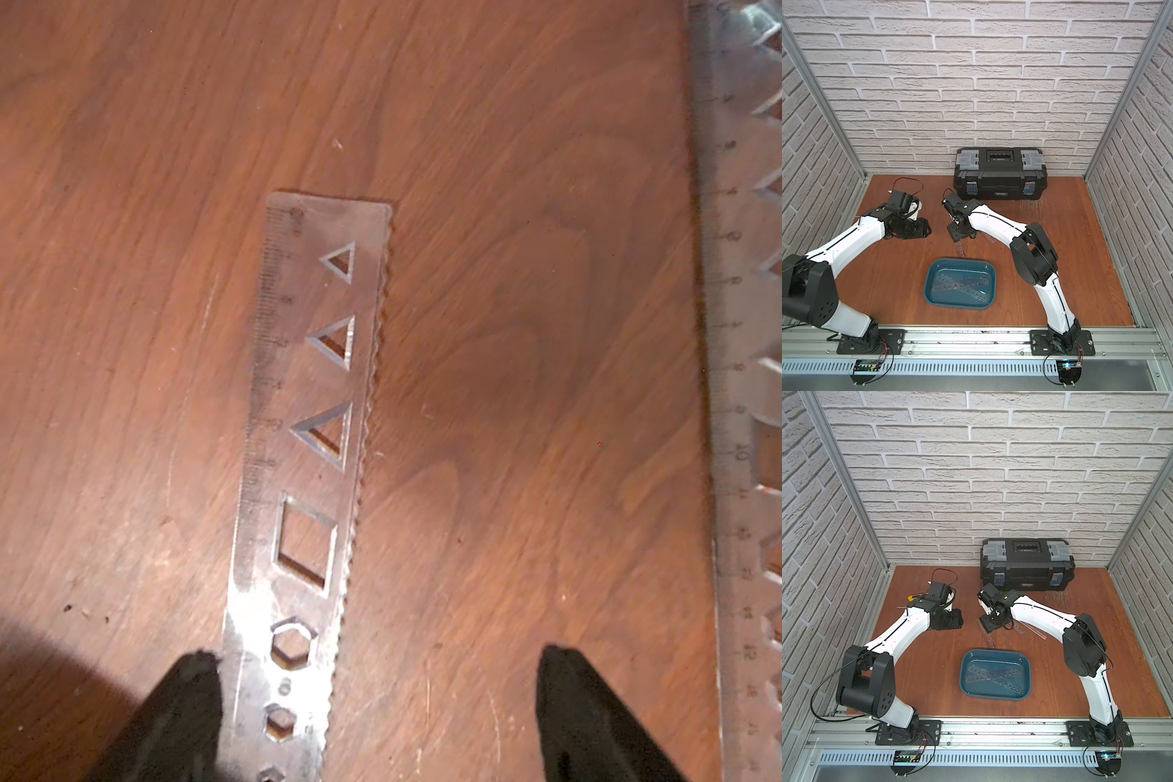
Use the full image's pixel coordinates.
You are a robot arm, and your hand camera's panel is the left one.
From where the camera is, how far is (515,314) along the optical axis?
0.473 ft

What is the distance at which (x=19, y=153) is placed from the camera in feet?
0.449

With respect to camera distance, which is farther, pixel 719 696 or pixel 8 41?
pixel 719 696

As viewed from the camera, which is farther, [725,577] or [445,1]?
[725,577]

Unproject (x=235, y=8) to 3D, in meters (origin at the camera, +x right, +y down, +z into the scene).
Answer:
(-0.037, -0.084, 0.132)

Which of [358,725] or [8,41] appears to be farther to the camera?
[358,725]

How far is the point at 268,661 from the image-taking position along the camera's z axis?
0.158 meters

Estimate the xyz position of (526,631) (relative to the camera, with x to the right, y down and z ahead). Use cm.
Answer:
(3.6, 5.9, 15.7)

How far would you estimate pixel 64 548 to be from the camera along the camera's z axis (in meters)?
0.152

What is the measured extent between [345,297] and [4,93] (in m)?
0.093

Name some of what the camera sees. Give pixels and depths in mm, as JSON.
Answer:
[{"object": "short ruler", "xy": [308, 513], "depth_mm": 151}]

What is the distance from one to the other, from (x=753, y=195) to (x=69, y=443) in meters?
0.181

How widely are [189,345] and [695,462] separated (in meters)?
0.133

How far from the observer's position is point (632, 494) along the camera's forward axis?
0.152 m

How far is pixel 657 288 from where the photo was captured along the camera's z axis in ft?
0.471

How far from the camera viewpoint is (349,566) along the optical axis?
15.4 centimetres

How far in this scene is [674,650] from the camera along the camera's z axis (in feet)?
0.521

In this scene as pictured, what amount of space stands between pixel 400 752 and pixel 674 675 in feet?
0.254
